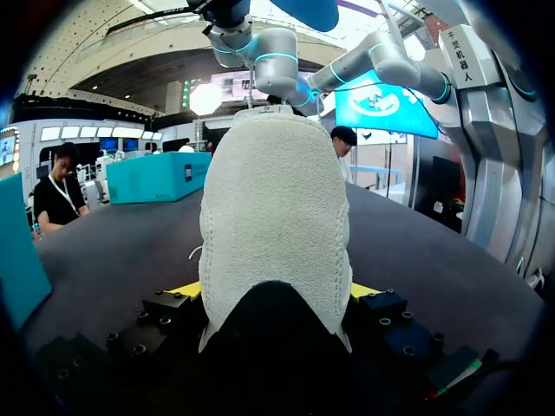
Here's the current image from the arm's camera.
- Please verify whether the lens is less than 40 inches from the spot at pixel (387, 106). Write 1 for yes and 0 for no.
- 0
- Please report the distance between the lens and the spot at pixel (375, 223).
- 12.1 inches.
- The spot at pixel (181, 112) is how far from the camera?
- 183.3 inches.
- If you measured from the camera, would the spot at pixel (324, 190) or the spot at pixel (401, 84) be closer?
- The spot at pixel (324, 190).
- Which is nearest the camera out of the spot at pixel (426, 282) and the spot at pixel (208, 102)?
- The spot at pixel (426, 282).
